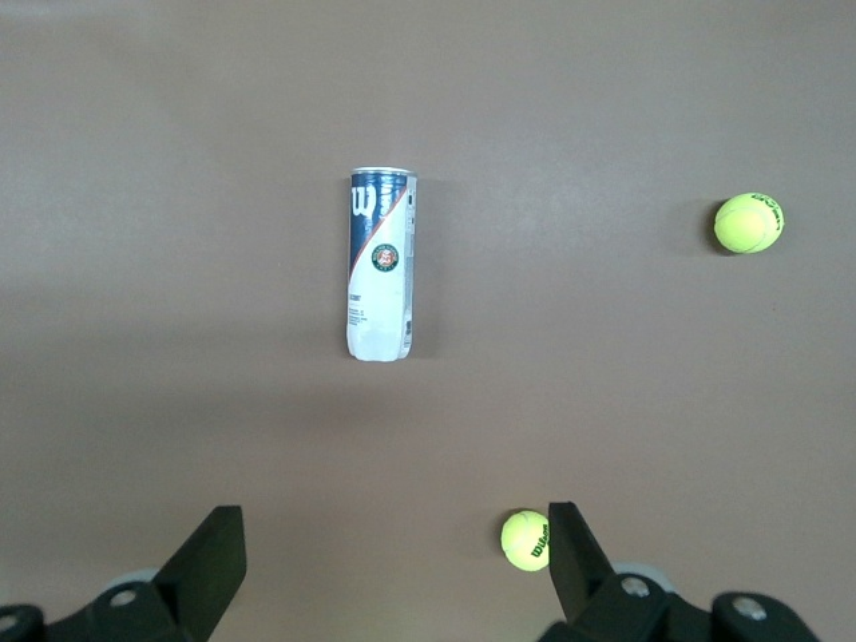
(1) which direction should the robot hand go, and how much, to face the can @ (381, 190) straight on
Answer in cm. Tell me briefly.
Solution: Slide 3.7 cm left and 15.3 cm up.
(2) How far to go forward till I'm level with the can? Answer in cm. Tell me briefly.
Solution: 39.5 cm.
